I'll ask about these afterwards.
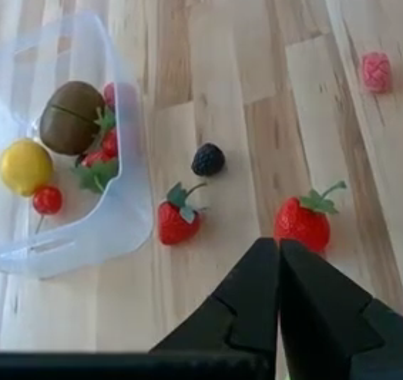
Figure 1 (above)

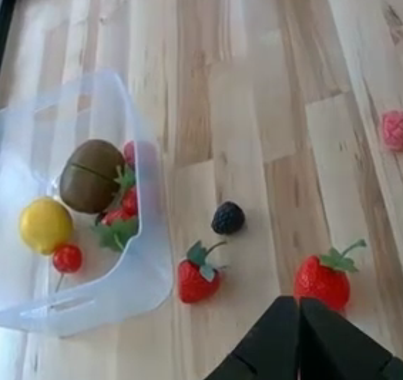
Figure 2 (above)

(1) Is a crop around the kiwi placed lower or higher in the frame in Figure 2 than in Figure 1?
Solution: Lower
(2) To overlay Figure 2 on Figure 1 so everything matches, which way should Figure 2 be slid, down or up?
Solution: Up
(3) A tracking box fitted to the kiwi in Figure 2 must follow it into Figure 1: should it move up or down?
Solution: Up
